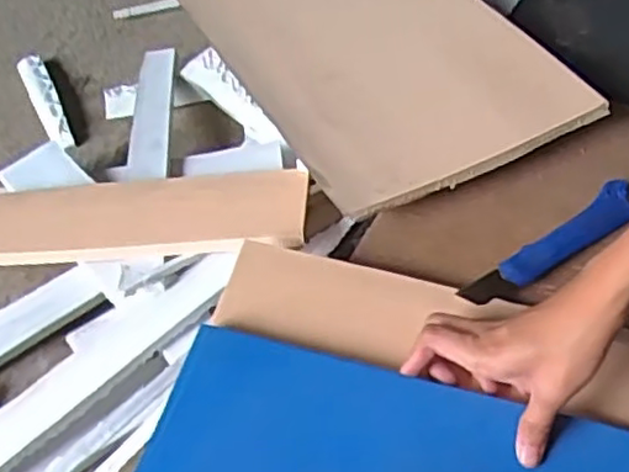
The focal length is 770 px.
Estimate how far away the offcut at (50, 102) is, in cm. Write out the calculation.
Opposite edges: (28, 56), (67, 149)
Actual span ≈ 9.1 cm
Span in pixels = sqrt((67 - 28)^2 + (149 - 56)^2) = 101 px
Distance from the camera = focal length * actual span / span in pixels = 770 * 9.1 / 101 = 69.4 cm
